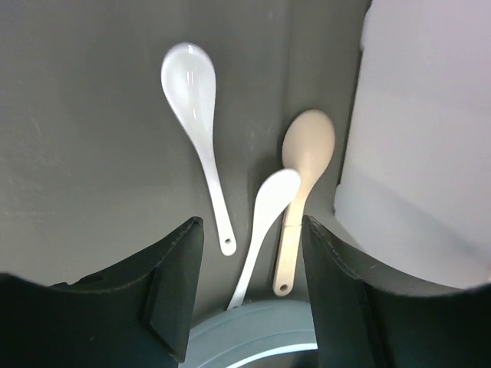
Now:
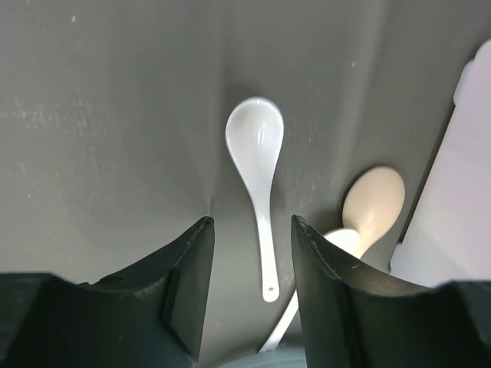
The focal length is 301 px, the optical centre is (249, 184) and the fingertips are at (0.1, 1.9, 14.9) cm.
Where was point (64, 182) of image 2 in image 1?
[5, 147]
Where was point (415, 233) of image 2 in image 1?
[350, 173]
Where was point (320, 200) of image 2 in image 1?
[260, 147]
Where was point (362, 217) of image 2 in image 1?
[300, 160]
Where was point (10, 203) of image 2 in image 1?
out of view
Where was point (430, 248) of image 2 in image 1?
[367, 186]
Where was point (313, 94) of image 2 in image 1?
[239, 43]
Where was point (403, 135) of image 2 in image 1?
[325, 79]
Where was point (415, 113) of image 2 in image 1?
[331, 58]
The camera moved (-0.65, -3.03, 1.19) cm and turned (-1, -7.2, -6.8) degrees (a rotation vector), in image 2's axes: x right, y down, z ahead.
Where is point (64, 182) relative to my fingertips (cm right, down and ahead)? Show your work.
Same point in image 1: (5, 147)
Lens distortion: small
With the camera's turn undone = (5, 147) rotated by (1, 7.2, 6.8) degrees = (67, 121)
Shift in y = 121 - 182 = -61 px
Pixels from centre = 121 - 184 = -63 px
Depth = (focal length * move down - pixels from centre * move ahead) / shift = (301 * (-3.03) - (-63) * 1.19) / (-61) = (-912.03 - (-74.97)) / (-61) = -837.06 / (-61) = 13.7 cm
Right of the camera = (x - centre x) * depth / focal length = (64 - 249) * 13.7 / 301 = -8.4 cm
Down from the camera = (y - centre y) * depth / focal length = (182 - 184) * 13.7 / 301 = -0.1 cm
From the fingertips = (right, down, depth) - fingertips = (-8.4, -0.1, 13.7) - (0.1, 1.9, 14.9) = (-8.5, -2.0, -1.2) cm
If I closed now, would that point be between the fingertips? no
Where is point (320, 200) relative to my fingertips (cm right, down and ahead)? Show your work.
Same point in image 1: (260, 147)
Lens distortion: small
With the camera's turn undone = (260, 147) rotated by (1, 7.2, 6.8) degrees = (303, 145)
Shift in y = 145 - 200 = -55 px
Pixels from centre = 145 - 184 = -39 px
Depth = (focal length * move down - pixels from centre * move ahead) / shift = (301 * (-3.03) - (-39) * 1.19) / (-55) = (-912.03 - (-46.41)) / (-55) = -865.62 / (-55) = 15.7 cm
Right of the camera = (x - centre x) * depth / focal length = (320 - 249) * 15.7 / 301 = 3.7 cm
Down from the camera = (y - centre y) * depth / focal length = (200 - 184) * 15.7 / 301 = 0.8 cm
From the fingertips = (right, down, depth) - fingertips = (3.7, 0.8, 15.7) - (0.1, 1.9, 14.9) = (3.6, -1.1, 0.8) cm
If I closed now, would that point be between the fingertips? maybe
